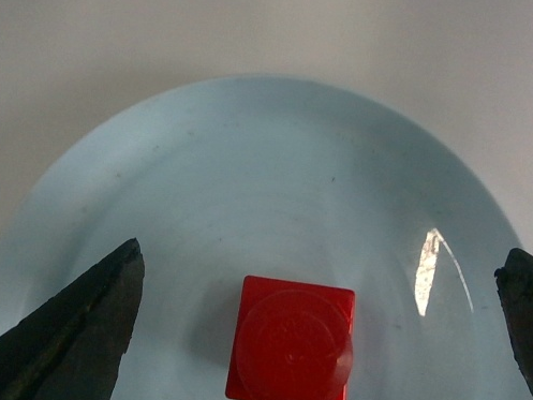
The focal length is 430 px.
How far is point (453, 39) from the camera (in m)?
0.194
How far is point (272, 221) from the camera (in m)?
0.163
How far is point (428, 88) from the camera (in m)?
0.185
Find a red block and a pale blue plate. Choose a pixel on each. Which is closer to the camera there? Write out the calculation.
Red block: at (291, 359), depth ≈ 9.5 cm
Pale blue plate: at (281, 177), depth ≈ 16.8 cm
Depths: 9.5 < 16.8
Closer: red block
